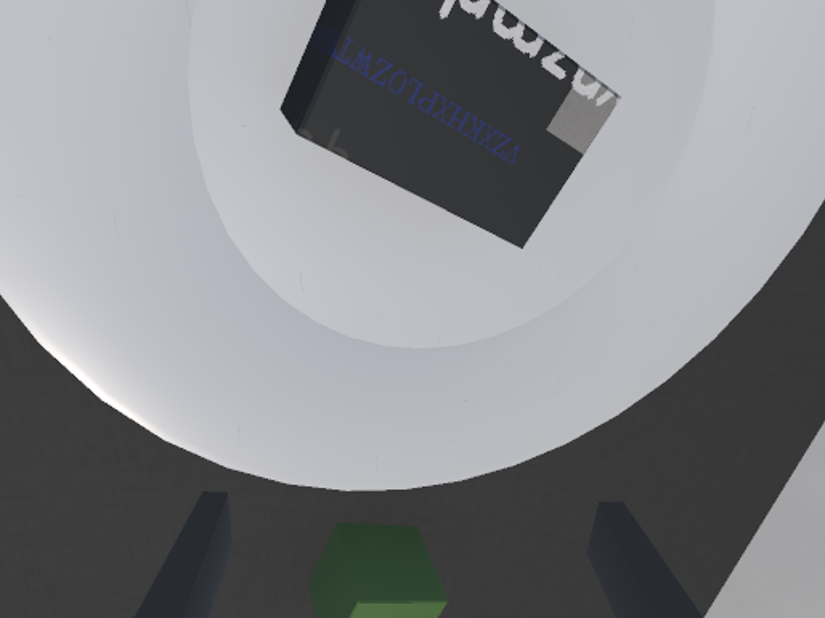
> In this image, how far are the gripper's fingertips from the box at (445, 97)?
93 millimeters
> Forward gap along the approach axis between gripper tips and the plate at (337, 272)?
64 millimeters
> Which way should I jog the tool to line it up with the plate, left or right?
left
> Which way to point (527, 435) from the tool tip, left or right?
right
